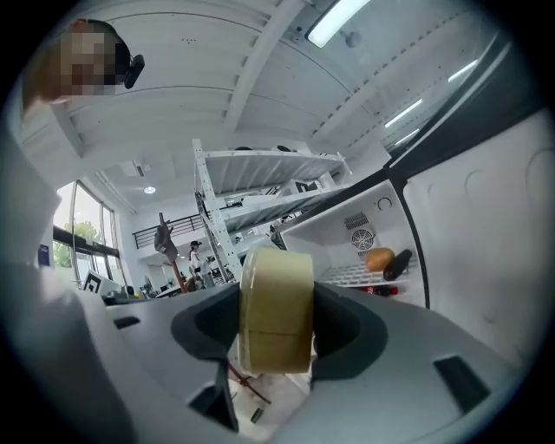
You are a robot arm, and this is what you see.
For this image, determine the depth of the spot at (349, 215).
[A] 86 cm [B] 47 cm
[B]
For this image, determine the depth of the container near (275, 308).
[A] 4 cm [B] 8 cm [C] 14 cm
[B]
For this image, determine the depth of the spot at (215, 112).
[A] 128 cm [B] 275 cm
[A]
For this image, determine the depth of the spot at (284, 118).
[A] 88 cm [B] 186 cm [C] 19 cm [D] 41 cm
[B]
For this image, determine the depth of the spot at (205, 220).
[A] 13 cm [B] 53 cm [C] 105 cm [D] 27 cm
[C]
